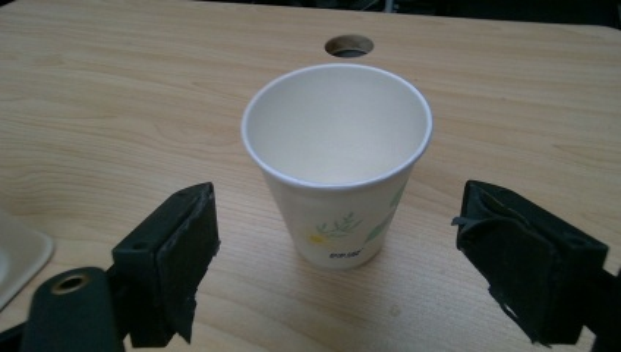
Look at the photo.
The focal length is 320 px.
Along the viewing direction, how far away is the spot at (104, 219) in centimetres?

20.1 cm

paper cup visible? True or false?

true

